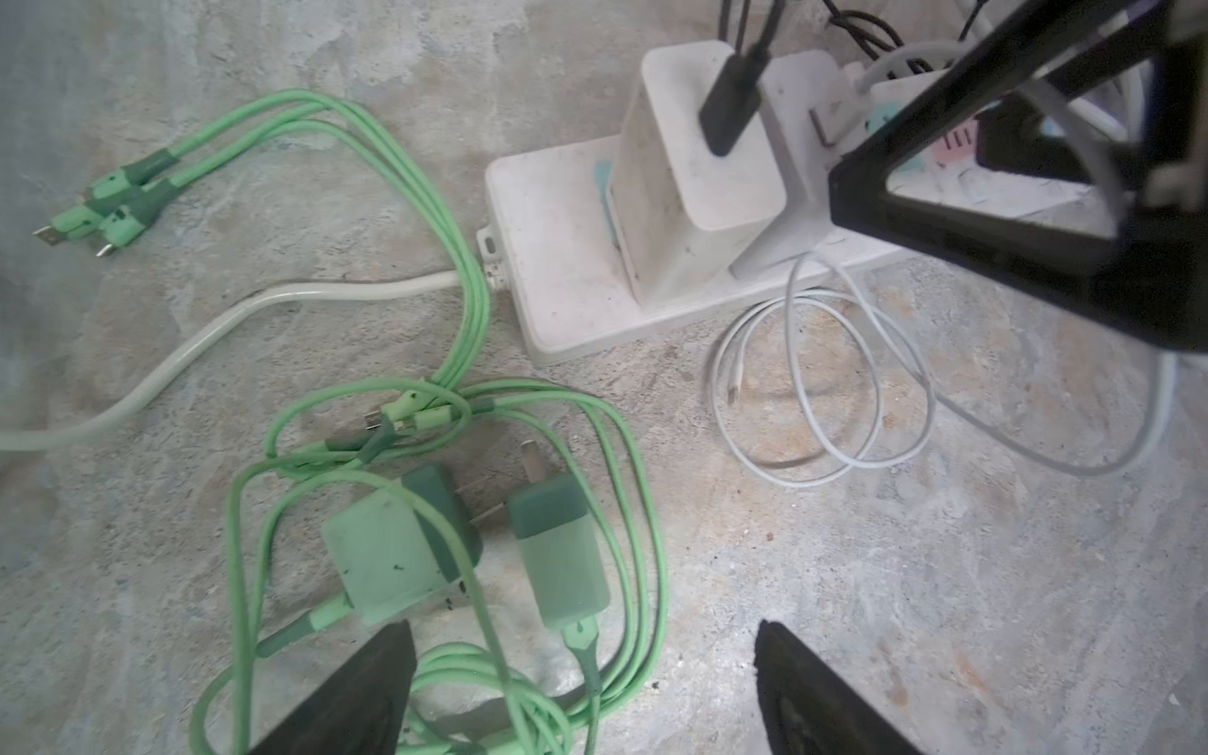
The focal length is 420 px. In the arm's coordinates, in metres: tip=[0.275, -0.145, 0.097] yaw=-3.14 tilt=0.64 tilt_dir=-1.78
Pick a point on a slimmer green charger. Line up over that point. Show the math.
Slimmer green charger: pixel (565, 568)
Going straight down, the gripper lands at: (556, 584)
Gap right in the picture ≈ 0.003 m
Gap up in the picture ≈ 0.005 m
Picture right, in the arm's axes = (cos(yaw), sin(yaw)) = (cos(-3.14), sin(-3.14)) = (-1.000, -0.002)
Picture up, in the arm's axes = (-sin(yaw), cos(yaw)) = (0.002, -1.000)
Move = gap right × picture right + gap up × picture up = 0.003 × (-1.000, -0.002) + 0.005 × (0.002, -1.000) = (-0.003, -0.005) m
New position = tip + move = (0.275, -0.145) + (-0.003, -0.005) = (0.272, -0.150) m
Length of the move = √((-0.003)² + (-0.005)²) = 0.006 m
Lined up before moving (within 0.02 m)? 0.006 < 0.02, so yes
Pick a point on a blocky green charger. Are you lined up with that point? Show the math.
Blocky green charger: pixel (385, 555)
Going straight down, the gripper lands at: (556, 584)
Gap right in the picture ≈ -0.060 m
Gap up in the picture ≈ 0.008 m
Picture right, in the arm's axes = (cos(yaw), sin(yaw)) = (cos(-3.14), sin(-3.14)) = (-1.000, -0.002)
Picture up, in the arm's axes = (-sin(yaw), cos(yaw)) = (0.002, -1.000)
Move = gap right × picture right + gap up × picture up = -0.060 × (-1.000, -0.002) + 0.008 × (0.002, -1.000) = (0.060, -0.008) m
New position = tip + move = (0.275, -0.145) + (0.060, -0.008) = (0.335, -0.153) m
Length of the move = √(0.060² + (-0.008)²) = 0.061 m
Lined up (within 0.02 m)? 0.061 ≥ 0.02, so no
